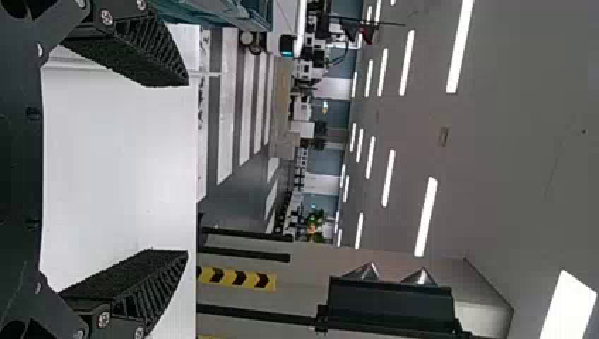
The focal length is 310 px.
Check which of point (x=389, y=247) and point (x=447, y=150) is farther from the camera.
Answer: Point (x=389, y=247).
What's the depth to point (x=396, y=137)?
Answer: 650 cm.
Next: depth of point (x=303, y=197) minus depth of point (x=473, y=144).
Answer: 867 cm.
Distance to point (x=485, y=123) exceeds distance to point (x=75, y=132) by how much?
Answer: 277 cm.
